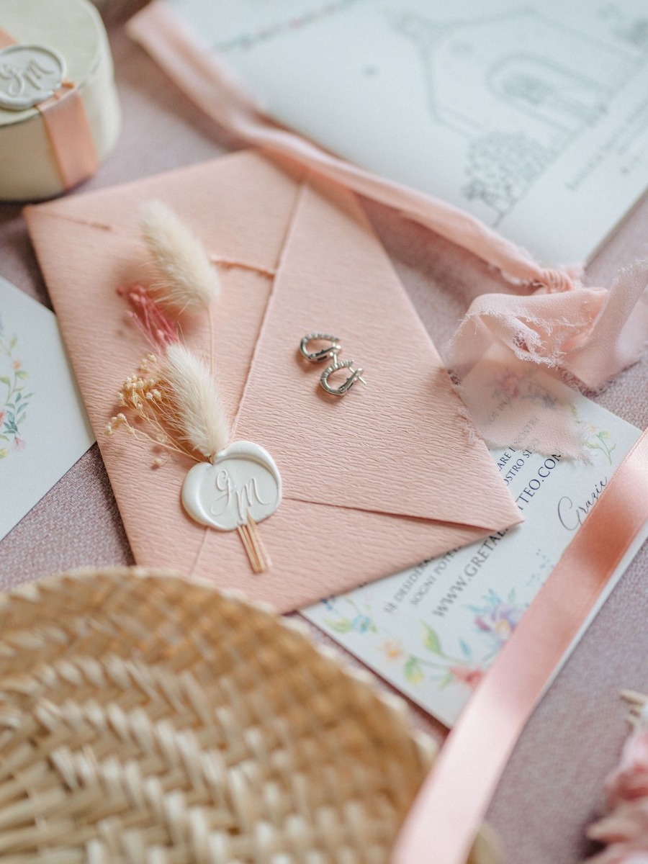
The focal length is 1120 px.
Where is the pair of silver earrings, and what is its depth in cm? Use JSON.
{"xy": [332, 366], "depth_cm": 31.8}
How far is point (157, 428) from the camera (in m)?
0.313
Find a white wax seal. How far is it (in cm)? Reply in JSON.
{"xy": [233, 487], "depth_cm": 30.3}
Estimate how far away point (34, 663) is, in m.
0.278
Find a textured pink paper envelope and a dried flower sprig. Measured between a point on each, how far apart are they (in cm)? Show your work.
Textured pink paper envelope: at (320, 441), depth ≈ 30.9 cm
Dried flower sprig: at (191, 390), depth ≈ 30.6 cm
Gap in the image plane ≈ 3.8 cm
Depth gap = 30.9 - 30.6 = 0.3 cm
Distance = sqrt(gap in the image plane^2 + depth gap^2) = sqrt(3.8^2 + 0.3^2) = 3.8 cm
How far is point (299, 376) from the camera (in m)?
0.319
